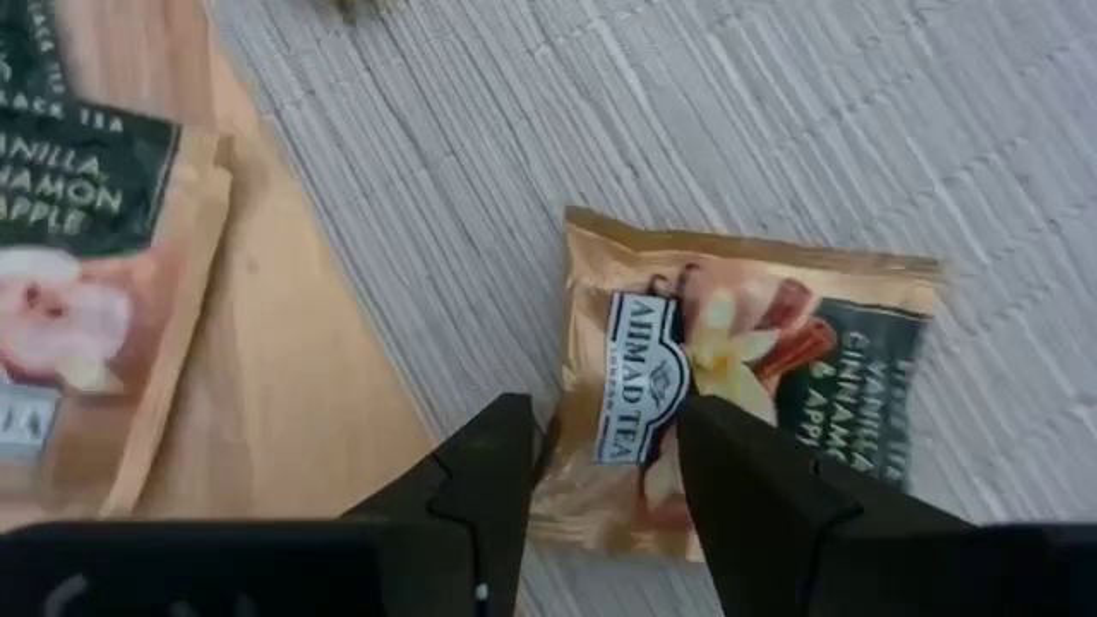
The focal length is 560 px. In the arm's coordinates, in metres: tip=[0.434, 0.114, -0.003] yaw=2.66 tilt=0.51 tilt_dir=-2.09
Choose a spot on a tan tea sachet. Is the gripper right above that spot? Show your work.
Tan tea sachet: at (753, 377)
Going straight down, the gripper lands at: (607, 404)
Gap right in the image ≈ 0.025 m
Gap up in the image ≈ 0.005 m
Image right, in the arm's axes = (cos(yaw), sin(yaw)) = (cos(2.66), sin(2.66)) = (-0.886, 0.463)
Image up, in the arm's axes = (-sin(yaw), cos(yaw)) = (-0.463, -0.886)
Move = gap right × image right + gap up × image up = 0.025 × (-0.886, 0.463) + 0.005 × (-0.463, -0.886) = (-0.024, 0.007) m
Target = tip + move = (0.434, 0.114) + (-0.024, 0.007) = (0.410, 0.121) m
Distance to move = √((-0.024)² + 0.007²) = 0.025 m
Lined up (within 0.02 m)? 0.025 ≥ 0.02, so no
